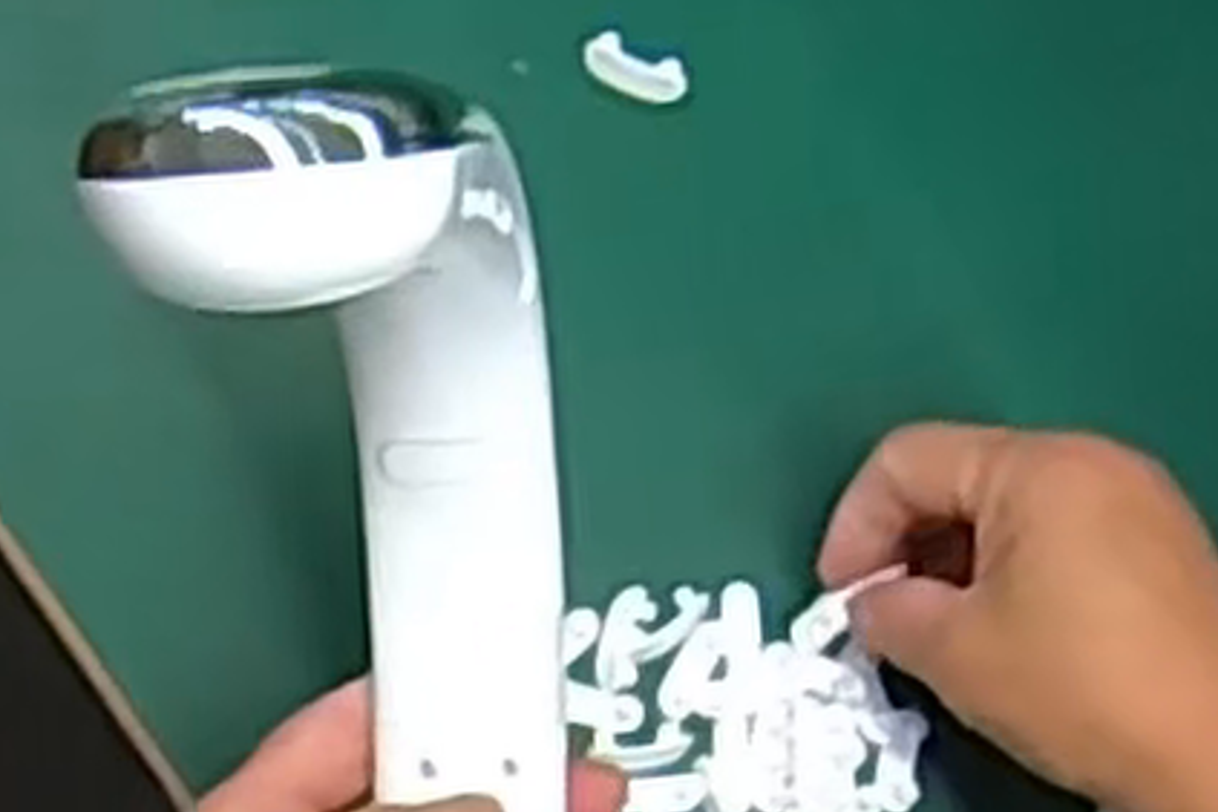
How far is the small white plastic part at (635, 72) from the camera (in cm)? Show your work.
Opposite edges: (581, 47), (688, 93)
Physical span ~ 3.1 cm
Apparent span = sqrt((688 - 581)**2 + (93 - 47)**2) = 116 px
Focal length ~ 2280 px
Depth = focal length * physical span / apparent span = 2280 * 3.1 / 116 = 60.9 cm
